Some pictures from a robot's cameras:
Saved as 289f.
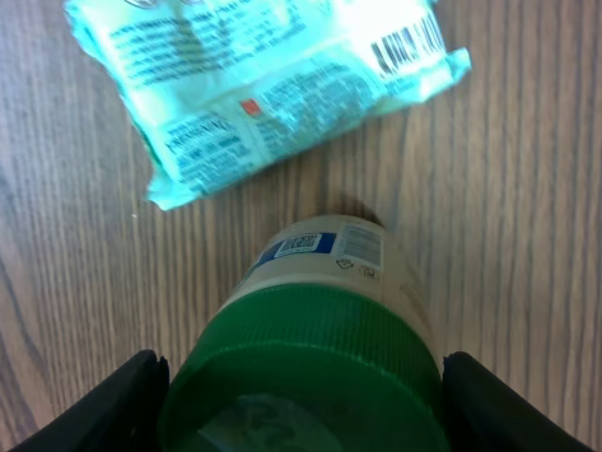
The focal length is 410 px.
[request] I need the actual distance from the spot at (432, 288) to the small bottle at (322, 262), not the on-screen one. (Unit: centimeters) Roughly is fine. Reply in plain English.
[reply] They're about 9cm apart.
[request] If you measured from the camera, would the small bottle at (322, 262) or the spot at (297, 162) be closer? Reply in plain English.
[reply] Going with the small bottle at (322, 262).
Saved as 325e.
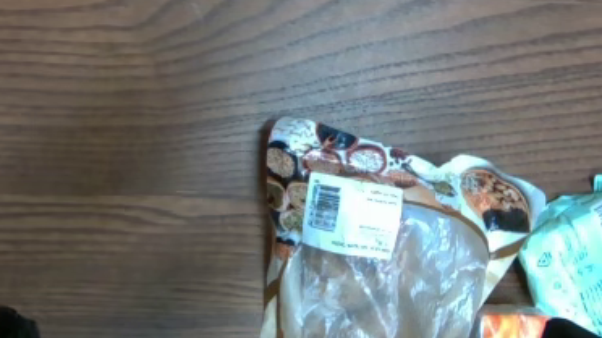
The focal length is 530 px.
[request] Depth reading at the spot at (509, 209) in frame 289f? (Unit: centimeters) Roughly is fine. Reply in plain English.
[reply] I'd estimate 17cm.
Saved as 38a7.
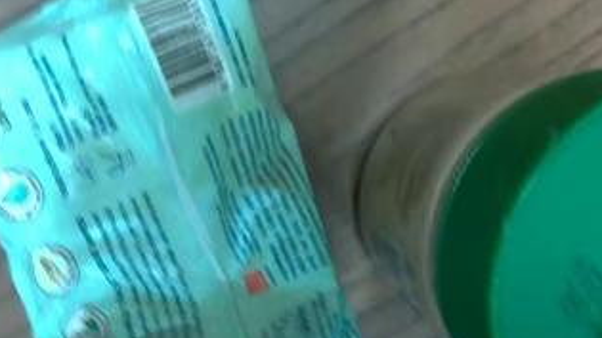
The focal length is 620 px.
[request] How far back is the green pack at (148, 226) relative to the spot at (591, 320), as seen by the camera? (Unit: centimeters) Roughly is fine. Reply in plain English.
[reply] By about 4cm.
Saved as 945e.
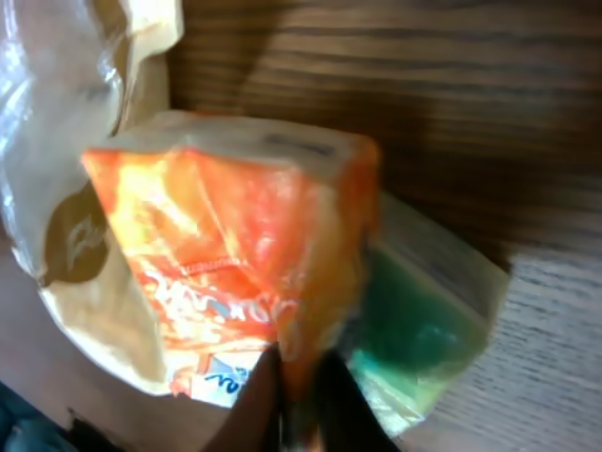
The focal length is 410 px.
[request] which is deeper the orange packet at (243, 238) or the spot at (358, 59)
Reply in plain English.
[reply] the spot at (358, 59)
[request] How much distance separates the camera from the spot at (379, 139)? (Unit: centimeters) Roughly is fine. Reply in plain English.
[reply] 10cm or so.
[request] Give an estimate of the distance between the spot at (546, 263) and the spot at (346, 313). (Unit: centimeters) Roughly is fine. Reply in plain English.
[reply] 5cm or so.
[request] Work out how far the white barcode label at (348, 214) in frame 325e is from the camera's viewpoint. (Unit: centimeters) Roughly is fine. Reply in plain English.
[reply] Approximately 27cm.
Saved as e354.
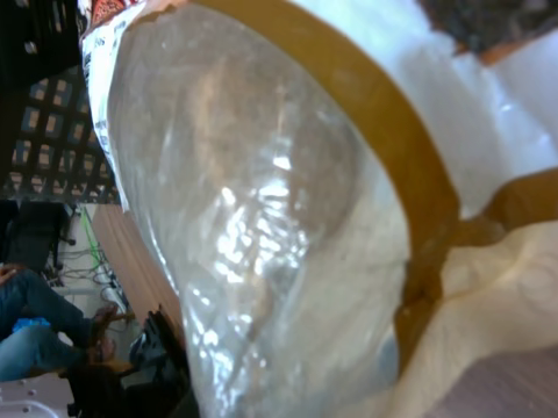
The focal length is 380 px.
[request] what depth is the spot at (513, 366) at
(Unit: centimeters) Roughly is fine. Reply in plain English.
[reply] Maybe 26cm.
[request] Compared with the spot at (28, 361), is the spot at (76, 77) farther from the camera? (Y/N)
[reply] N
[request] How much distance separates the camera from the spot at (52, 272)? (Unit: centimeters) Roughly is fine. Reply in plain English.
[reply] It's 323cm away.
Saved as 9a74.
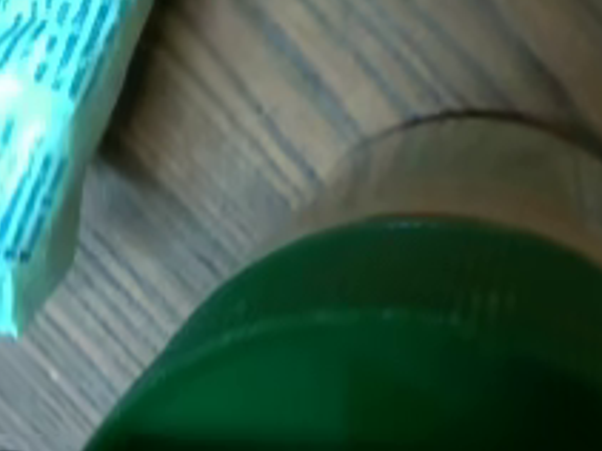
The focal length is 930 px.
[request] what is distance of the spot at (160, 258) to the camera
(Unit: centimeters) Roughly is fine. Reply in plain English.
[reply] Around 17cm.
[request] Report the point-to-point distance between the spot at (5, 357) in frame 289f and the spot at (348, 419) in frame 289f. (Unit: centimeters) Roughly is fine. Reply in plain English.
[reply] 18cm or so.
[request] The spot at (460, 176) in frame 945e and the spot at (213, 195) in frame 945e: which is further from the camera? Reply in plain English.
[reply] I'd go with the spot at (460, 176) in frame 945e.
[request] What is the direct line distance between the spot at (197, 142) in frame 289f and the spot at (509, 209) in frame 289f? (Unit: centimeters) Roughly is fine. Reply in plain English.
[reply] About 13cm apart.
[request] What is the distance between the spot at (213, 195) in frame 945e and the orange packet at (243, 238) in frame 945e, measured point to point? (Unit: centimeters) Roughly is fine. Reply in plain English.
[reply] Just about 1cm.
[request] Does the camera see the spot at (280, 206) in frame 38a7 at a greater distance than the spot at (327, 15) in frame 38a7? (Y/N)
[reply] N
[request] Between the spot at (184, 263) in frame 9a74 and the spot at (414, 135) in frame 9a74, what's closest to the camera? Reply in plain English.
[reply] The spot at (414, 135) in frame 9a74 sits closer.
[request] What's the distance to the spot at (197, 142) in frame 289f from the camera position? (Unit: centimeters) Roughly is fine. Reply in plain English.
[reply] Somewhere near 13cm.
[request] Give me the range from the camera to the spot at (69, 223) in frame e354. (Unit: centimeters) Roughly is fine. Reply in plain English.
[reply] The depth is 315cm.
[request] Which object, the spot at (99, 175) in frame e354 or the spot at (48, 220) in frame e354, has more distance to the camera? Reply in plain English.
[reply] The spot at (48, 220) in frame e354, by depth.
